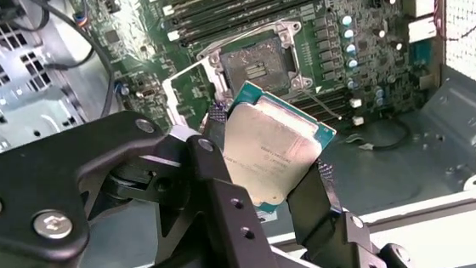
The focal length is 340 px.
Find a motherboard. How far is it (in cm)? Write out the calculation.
Pixel: (326, 41)
Endpoints: (107, 52), (431, 52)
Size in the image = 431 - 107 = 324 px
Real size ≈ 30.9 cm
Depth = focal length · real size / size in the image = 340 · 30.9 / 324 = 32.4 cm
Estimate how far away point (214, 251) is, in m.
0.076
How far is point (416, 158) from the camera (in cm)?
29.1
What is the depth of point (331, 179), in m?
0.143
